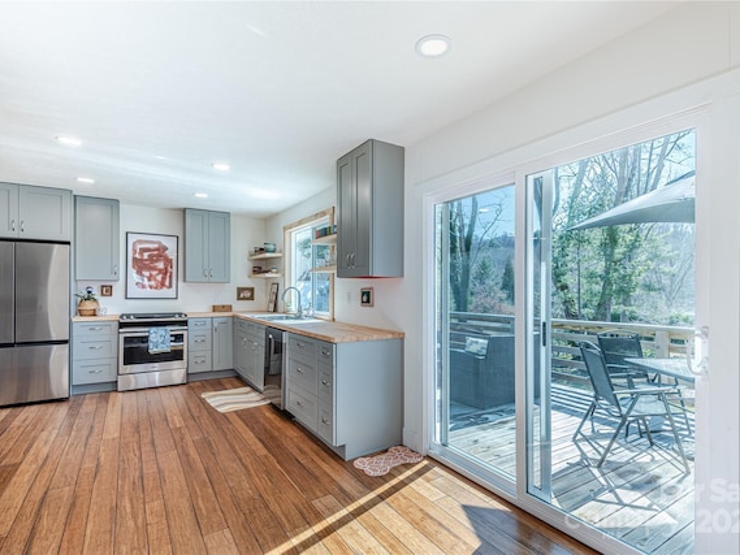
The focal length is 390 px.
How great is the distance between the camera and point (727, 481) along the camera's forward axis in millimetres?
1410

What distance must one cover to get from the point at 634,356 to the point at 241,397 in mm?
3957

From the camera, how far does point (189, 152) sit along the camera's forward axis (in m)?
3.31

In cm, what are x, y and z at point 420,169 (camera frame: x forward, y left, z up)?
(303, -40, 85)

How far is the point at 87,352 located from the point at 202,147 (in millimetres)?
3193

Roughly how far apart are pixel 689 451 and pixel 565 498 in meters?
0.72

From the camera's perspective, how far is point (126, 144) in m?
3.13

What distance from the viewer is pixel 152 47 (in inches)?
73.6

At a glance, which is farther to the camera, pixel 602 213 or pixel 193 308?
pixel 193 308

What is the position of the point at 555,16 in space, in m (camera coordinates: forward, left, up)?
(1.62, -0.79, 1.10)

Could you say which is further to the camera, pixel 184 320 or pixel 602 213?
pixel 184 320

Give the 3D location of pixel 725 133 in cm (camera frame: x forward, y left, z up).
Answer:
(142, -133, 54)

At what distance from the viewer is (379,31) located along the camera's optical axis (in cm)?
174

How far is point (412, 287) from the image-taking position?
10.1 feet

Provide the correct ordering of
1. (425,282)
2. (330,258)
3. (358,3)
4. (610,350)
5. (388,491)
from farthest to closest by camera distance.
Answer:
(330,258) > (425,282) > (388,491) > (610,350) > (358,3)

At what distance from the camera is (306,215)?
16.4ft

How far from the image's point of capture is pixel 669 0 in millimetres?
1531

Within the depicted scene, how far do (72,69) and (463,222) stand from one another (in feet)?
8.05

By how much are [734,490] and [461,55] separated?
2143 mm

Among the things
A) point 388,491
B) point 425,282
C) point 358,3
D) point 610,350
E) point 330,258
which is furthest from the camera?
point 330,258

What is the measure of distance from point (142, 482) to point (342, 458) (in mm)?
1319

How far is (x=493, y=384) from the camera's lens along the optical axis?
8.34ft

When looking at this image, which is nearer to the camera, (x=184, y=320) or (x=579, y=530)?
(x=579, y=530)
